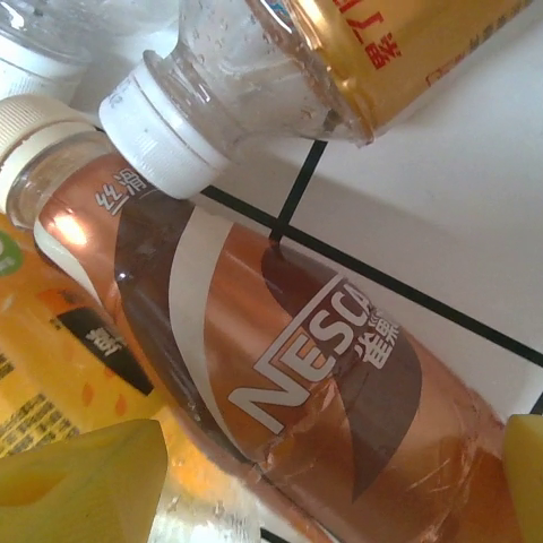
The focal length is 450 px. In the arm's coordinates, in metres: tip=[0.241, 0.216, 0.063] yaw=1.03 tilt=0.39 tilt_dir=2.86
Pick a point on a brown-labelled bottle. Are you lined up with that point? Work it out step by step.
Brown-labelled bottle: pixel (294, 381)
Spot straight below the gripper: (333, 441)
Offset right in the picture ≈ -0.008 m
Offset up in the picture ≈ 0.013 m
Picture right, in the arm's axes = (cos(yaw), sin(yaw)) = (cos(1.03), sin(1.03)) = (0.515, 0.857)
Picture up, in the arm's axes = (-sin(yaw), cos(yaw)) = (-0.857, 0.515)
Move = offset right × picture right + offset up × picture up = -0.008 × (0.515, 0.857) + 0.013 × (-0.857, 0.515) = (-0.015, 0.000) m
Target = tip + move = (0.241, 0.216) + (-0.015, 0.000) = (0.226, 0.216) m
Distance to move = √((-0.015)² + 0.000²) = 0.015 m
Lined up (within 0.02 m)? 0.015 < 0.02, so yes
